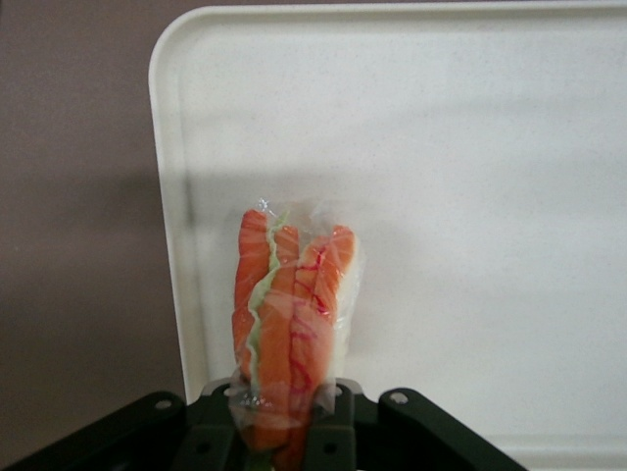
Q: Is the surface at [341, 286] nearer the camera than the surface at [307, 122], or is it the reverse?
[A] the surface at [341, 286] [B] the surface at [307, 122]
A: [A]
Q: The flat cream-beige rectangular tray near [469, 195] is how far from the camera?
[A] 10.5 cm [B] 40.4 cm [C] 20.6 cm
A: [C]
Q: Measure the straight-line distance from the flat cream-beige rectangular tray near [469, 195] to the surface at [41, 33].
[A] 23.6 cm [B] 13.3 cm
A: [A]
Q: Can you tell how far the surface at [41, 33] is from the camera?
[A] 9.5 cm [B] 19.1 cm
A: [B]
